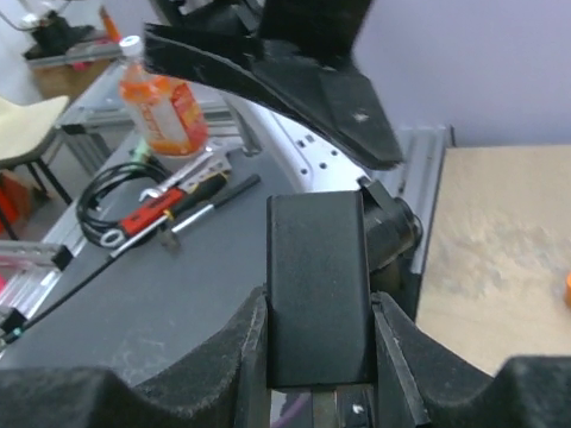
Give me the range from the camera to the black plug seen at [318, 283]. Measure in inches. 4.9 in.
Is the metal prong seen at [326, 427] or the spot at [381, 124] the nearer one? The metal prong seen at [326, 427].
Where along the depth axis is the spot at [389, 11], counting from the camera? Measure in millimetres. 633 mm.
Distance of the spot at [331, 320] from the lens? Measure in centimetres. 12.1 cm.
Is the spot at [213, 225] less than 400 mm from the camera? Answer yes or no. No.
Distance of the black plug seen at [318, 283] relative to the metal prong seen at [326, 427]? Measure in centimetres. 3.3 cm.
